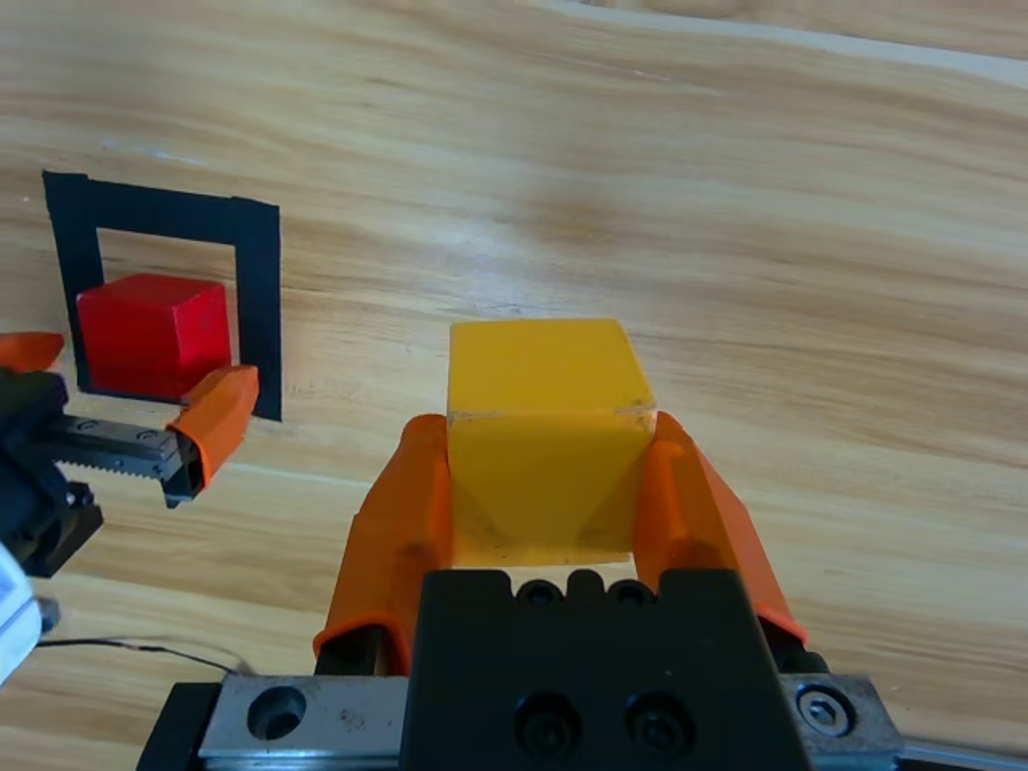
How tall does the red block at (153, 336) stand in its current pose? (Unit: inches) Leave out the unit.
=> 1.6
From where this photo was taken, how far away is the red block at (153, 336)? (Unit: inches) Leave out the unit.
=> 9.7
